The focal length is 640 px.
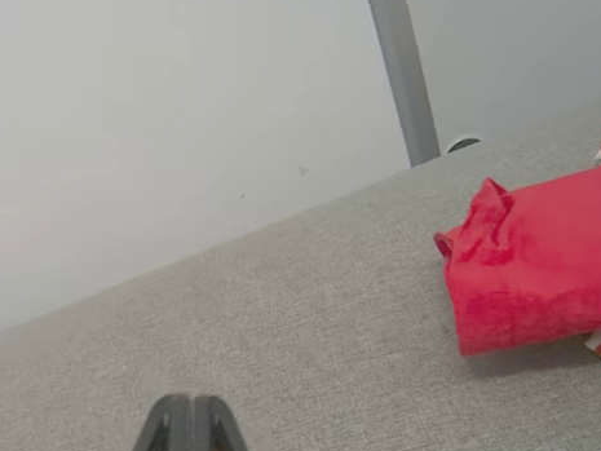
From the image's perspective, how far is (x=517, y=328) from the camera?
0.240 metres

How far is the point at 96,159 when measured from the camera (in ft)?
2.079

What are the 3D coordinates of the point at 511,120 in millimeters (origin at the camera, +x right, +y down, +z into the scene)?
(228, -112, 780)

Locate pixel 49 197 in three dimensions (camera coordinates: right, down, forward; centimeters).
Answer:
(-25.9, -3.1, 63.7)

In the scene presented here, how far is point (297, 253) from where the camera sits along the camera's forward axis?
400 mm

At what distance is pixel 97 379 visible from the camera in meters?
0.339

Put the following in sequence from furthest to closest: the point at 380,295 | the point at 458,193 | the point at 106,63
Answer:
1. the point at 106,63
2. the point at 458,193
3. the point at 380,295

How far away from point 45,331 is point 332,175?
1.176 ft

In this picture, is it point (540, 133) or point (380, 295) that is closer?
point (380, 295)

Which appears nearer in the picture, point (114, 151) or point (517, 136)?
point (517, 136)

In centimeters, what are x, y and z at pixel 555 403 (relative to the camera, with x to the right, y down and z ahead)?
(9.0, 6.5, 24.3)

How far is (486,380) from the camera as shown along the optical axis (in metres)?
0.260

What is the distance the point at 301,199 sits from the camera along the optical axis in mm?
689

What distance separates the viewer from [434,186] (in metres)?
0.433

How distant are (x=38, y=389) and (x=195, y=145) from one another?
1.144 feet

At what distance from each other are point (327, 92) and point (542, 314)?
1.474ft

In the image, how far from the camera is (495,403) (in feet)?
0.821

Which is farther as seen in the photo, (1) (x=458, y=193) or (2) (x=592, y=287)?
(1) (x=458, y=193)

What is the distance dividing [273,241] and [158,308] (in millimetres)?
89

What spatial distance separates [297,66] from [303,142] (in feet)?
0.243

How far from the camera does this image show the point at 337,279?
13.95 inches

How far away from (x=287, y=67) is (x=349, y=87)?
0.064 meters

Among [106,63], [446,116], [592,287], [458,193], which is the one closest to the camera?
[592,287]
